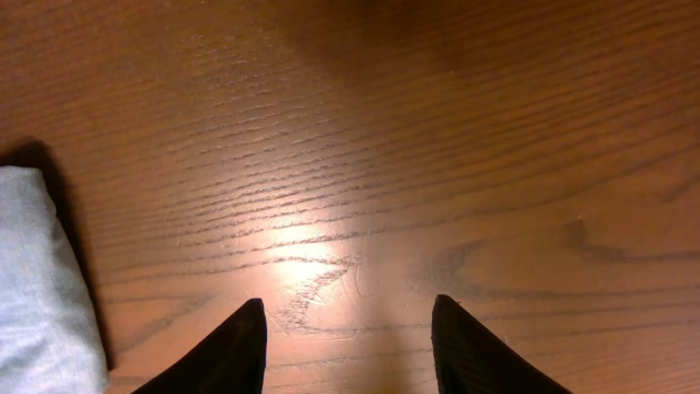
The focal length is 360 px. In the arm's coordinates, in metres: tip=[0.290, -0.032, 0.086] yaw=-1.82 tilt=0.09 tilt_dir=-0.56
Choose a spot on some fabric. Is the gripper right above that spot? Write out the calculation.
Fabric: pixel (51, 354)
Going straight down, the gripper lands at: (342, 198)
Gap right in the picture ≈ -0.187 m
Gap up in the picture ≈ -0.108 m
Picture right, in the arm's axes = (cos(yaw), sin(yaw)) = (cos(-1.82), sin(-1.82)) = (-0.247, -0.969)
Picture up, in the arm's axes = (-sin(yaw), cos(yaw)) = (0.969, -0.247)
Move = gap right × picture right + gap up × picture up = -0.187 × (-0.247, -0.969) + (-0.108) × (0.969, -0.247) = (-0.058, 0.208) m
Goal = tip + move = (0.290, -0.032) + (-0.058, 0.208) = (0.232, 0.176) m
Distance to move = √((-0.058)² + 0.208²) = 0.216 m
Lined up (within 0.02 m)? 0.216 ≥ 0.02, so no
